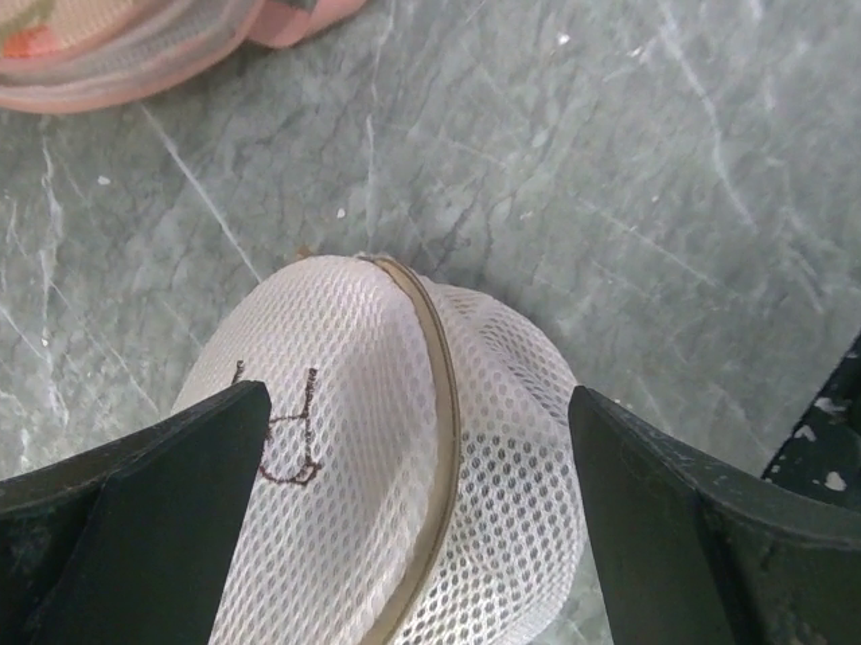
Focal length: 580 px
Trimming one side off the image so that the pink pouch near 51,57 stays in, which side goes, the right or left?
Right
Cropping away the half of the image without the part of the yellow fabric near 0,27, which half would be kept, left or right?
Left
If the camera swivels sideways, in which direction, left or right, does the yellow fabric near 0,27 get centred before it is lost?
Left
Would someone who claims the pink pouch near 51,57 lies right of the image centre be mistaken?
Yes
